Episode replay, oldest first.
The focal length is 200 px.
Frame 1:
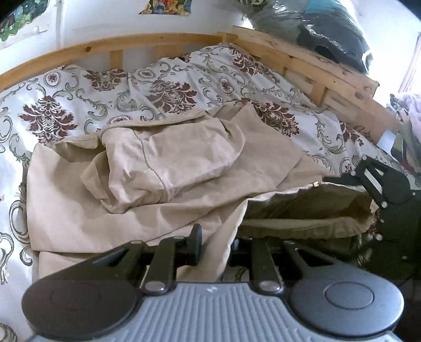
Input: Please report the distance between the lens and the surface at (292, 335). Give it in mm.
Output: 37 mm.
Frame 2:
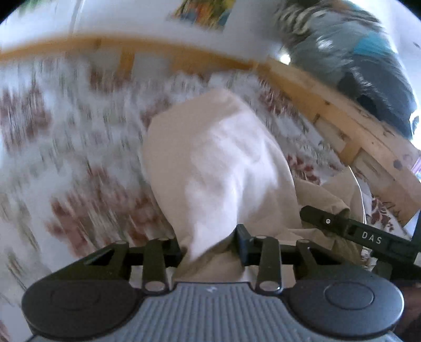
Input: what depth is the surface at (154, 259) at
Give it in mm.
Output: 78 mm.
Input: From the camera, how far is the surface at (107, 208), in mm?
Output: 234 mm.
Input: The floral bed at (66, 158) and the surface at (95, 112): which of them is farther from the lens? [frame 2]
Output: The surface at (95, 112).
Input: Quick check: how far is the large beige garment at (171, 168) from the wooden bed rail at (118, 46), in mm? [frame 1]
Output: 575 mm.
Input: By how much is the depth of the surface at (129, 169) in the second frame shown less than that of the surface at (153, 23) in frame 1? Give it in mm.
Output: 272 mm.
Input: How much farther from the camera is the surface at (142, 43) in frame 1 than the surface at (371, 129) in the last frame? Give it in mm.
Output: 138 mm.
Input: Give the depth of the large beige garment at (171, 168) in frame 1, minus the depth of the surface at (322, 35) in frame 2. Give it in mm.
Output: -102 mm.
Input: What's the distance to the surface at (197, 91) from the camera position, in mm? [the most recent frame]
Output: 538 mm.
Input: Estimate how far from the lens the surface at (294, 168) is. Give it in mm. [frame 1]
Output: 401 mm.
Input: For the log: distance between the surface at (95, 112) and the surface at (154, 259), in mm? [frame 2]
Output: 440 mm.
